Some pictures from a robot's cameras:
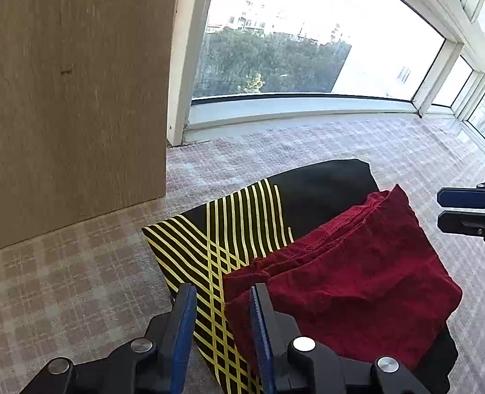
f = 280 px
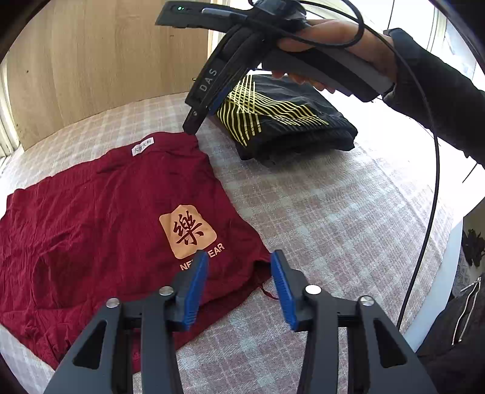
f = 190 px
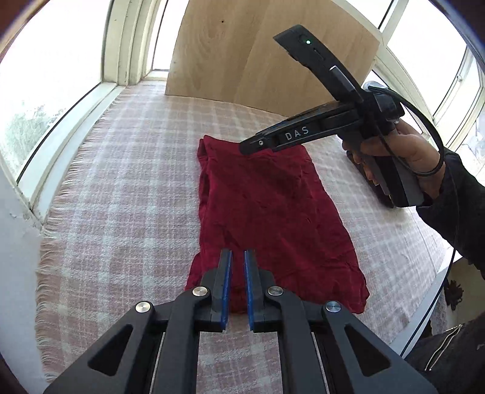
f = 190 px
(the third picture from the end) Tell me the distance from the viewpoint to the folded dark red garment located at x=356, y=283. 7.2 in
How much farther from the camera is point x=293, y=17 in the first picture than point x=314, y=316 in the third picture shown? 12.2 in
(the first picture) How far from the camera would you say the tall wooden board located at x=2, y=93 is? 5.3 in
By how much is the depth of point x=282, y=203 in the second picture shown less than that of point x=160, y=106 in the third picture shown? 4.4 in
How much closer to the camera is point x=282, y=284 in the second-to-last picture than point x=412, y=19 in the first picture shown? 16.3 in
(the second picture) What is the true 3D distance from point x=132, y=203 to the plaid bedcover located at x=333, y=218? 9.5 in
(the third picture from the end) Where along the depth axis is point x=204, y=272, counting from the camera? 7.9 in
